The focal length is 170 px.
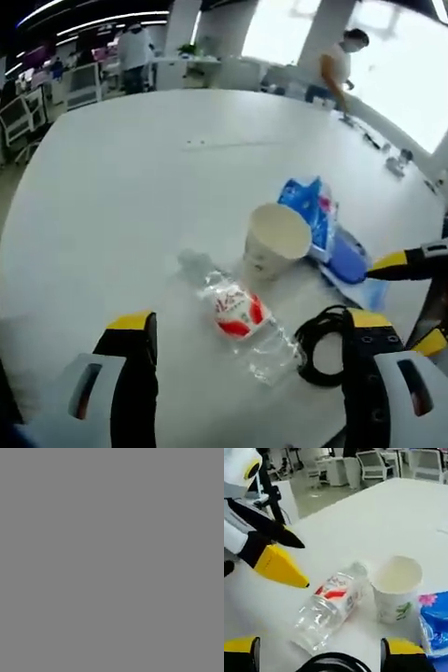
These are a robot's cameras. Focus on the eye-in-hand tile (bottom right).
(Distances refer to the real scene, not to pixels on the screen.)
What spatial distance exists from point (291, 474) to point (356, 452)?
3.14 meters

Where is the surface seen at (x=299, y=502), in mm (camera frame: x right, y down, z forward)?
(-759, -1220, 3476)

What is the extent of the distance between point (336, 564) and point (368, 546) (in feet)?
0.30

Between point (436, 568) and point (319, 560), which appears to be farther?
point (319, 560)

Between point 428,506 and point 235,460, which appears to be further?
point 428,506

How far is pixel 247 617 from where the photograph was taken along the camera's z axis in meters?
0.29

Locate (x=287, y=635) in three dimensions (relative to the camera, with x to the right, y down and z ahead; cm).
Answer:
(-7.5, 12.1, 24.7)

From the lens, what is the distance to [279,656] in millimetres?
218

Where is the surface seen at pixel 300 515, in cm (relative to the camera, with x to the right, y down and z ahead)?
(-59.9, -76.8, 283.0)

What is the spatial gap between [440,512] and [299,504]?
10.522 feet

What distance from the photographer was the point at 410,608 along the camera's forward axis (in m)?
0.21

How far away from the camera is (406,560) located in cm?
22.2

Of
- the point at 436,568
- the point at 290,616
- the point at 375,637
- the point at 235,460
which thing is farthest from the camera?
the point at 436,568

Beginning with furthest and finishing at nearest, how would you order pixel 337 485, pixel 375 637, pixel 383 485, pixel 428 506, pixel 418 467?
pixel 337 485
pixel 418 467
pixel 383 485
pixel 428 506
pixel 375 637

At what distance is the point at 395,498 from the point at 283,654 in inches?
26.40

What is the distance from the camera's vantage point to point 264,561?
0.14 m

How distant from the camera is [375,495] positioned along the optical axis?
72.1 centimetres

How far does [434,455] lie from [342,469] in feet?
7.70

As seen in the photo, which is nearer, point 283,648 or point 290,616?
point 283,648

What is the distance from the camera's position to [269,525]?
0.732 ft

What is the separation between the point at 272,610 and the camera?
11.68 inches

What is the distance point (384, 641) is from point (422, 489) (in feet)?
2.76

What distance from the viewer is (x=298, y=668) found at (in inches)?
7.86
